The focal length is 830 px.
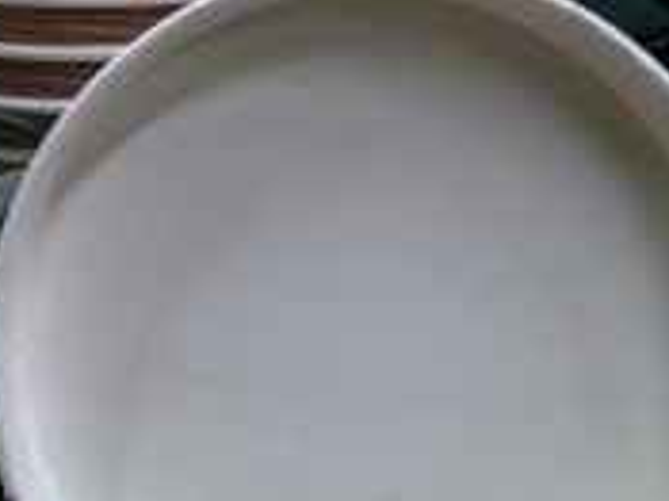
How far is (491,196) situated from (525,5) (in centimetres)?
2.0

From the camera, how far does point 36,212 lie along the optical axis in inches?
3.30

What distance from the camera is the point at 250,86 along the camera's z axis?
91 millimetres

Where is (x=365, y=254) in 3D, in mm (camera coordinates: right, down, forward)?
(3, 0, 91)

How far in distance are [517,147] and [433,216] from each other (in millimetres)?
12

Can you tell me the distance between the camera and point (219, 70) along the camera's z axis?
0.090 m

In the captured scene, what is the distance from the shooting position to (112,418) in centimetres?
8.6

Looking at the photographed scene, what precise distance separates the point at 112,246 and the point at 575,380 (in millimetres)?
51

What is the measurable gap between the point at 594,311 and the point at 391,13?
3.9cm

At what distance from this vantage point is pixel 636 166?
0.090 metres

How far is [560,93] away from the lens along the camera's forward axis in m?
0.091

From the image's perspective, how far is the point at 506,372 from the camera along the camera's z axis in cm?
9.0

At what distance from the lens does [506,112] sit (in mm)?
92

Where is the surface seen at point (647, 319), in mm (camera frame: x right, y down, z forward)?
(32, 7, 89)

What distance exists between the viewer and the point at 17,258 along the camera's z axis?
0.082m

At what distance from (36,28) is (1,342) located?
0.480 ft

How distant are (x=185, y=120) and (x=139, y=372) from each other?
28 millimetres

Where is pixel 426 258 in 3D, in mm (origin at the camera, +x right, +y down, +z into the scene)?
(10, 1, 92)
